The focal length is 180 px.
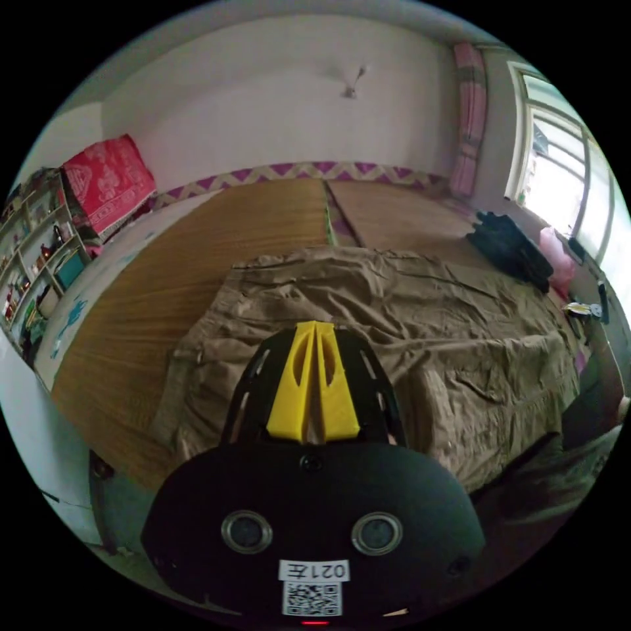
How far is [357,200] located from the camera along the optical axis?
3.527ft

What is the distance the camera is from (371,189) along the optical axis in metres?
1.403

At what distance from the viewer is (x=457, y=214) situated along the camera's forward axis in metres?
1.157

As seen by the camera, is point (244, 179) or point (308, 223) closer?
point (308, 223)

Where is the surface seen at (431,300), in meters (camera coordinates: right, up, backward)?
(0.310, 0.059, -0.463)

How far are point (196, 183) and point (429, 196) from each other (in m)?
2.706

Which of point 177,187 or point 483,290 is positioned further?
point 177,187

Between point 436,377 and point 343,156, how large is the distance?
7.945ft

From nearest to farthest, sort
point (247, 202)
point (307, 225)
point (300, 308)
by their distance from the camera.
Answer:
point (300, 308) → point (307, 225) → point (247, 202)

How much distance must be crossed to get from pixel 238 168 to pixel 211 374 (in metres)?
2.430

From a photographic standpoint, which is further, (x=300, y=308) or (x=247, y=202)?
(x=247, y=202)

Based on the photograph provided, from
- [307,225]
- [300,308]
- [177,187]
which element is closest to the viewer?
[300,308]

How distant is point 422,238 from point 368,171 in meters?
1.776

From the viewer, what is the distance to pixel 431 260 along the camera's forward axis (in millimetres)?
588

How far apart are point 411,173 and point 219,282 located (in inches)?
102.04

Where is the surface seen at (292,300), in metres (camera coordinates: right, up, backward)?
(-0.064, 0.049, -0.434)

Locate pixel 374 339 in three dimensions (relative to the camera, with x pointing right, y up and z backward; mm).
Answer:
(115, -38, -380)

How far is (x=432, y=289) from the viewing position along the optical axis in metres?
0.488

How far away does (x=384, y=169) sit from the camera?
1.739 meters

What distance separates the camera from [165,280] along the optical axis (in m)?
0.509

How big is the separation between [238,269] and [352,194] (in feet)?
3.785

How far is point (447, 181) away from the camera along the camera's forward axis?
5.677 ft

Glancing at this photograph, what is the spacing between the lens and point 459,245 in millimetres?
716
